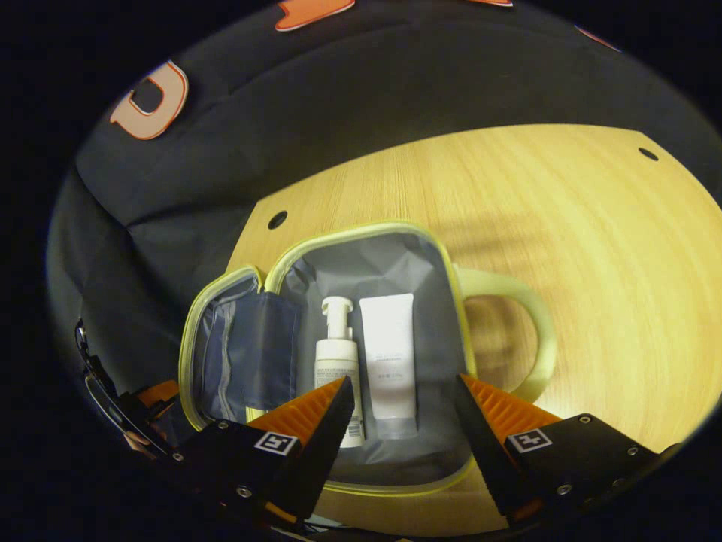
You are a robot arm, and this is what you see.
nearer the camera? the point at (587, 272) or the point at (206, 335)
The point at (587, 272)

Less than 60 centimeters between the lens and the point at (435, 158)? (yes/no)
Yes

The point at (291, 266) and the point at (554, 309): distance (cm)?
29.9 centimeters

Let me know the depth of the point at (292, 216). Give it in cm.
45.5 centimeters

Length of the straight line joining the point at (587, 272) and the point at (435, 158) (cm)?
31.9 centimeters

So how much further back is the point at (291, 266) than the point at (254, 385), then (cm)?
8.4 centimeters

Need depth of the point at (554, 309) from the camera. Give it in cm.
18.3 centimeters

